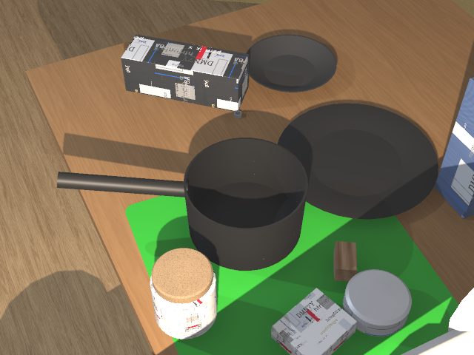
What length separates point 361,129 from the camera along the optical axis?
112.9 centimetres

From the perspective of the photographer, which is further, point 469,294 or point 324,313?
point 324,313

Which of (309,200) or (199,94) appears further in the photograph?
(199,94)

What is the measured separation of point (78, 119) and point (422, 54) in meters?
0.64

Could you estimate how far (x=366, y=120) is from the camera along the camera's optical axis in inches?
44.71

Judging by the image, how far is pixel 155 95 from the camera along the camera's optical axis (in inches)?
46.83

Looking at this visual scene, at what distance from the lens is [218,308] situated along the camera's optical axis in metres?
0.90

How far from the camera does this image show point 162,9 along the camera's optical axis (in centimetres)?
251.7

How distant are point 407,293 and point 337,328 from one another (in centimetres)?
10.6

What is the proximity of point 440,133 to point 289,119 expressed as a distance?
0.25m

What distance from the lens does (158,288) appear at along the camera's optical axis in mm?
810

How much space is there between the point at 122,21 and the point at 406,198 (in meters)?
1.70

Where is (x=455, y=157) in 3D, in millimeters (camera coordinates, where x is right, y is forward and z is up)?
(313, 973, 28)

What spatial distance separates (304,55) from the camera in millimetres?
1260

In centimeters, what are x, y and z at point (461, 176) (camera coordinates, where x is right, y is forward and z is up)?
(32.2, 97.5, 0.2)

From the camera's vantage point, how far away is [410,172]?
1058 mm

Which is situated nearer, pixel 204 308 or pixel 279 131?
pixel 204 308
